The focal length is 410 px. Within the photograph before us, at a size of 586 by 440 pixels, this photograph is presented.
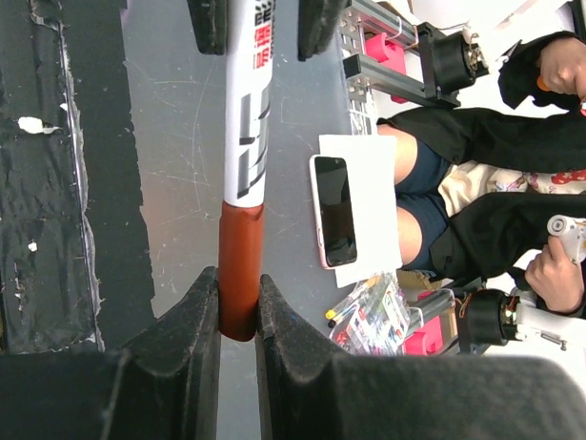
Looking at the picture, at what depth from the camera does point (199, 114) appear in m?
0.412

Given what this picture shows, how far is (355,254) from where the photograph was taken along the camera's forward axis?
0.596m

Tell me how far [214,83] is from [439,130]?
1.859ft

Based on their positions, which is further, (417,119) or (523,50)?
(417,119)

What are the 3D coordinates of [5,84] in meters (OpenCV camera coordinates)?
(-0.206, -0.098, 0.272)

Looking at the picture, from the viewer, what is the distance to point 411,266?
0.855 metres

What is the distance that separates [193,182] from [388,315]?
0.349m

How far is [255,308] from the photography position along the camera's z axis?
0.381ft

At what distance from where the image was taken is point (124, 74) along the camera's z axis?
348 mm

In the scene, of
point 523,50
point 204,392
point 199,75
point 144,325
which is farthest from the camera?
point 523,50

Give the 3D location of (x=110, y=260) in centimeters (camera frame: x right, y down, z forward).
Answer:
(-14.8, 3.2, 31.8)

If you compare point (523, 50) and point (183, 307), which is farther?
point (523, 50)

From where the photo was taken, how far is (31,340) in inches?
10.51

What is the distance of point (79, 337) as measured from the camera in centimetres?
29.3

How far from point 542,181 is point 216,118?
0.686 metres

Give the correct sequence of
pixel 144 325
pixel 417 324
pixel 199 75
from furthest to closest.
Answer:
pixel 417 324
pixel 199 75
pixel 144 325

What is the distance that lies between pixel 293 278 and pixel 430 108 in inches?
21.60

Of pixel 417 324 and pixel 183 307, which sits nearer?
pixel 183 307

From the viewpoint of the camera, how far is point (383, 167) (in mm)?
659

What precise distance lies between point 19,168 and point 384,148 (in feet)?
1.702

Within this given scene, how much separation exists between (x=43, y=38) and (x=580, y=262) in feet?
2.859

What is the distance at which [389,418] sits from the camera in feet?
0.102

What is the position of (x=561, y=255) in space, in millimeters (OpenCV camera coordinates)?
(450, 60, 747)
